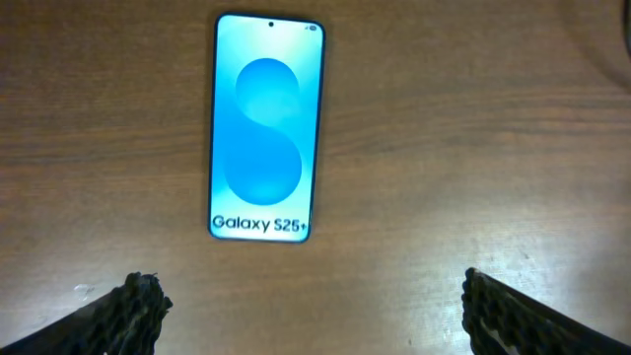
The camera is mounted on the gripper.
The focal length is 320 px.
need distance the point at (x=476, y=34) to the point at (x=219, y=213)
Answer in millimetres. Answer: 238
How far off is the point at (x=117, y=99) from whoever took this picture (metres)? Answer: 0.225
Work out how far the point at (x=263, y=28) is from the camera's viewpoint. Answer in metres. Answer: 0.224
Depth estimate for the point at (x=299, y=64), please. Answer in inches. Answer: 9.0
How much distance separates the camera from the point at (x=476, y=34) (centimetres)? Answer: 24.3
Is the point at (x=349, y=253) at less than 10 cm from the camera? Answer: No
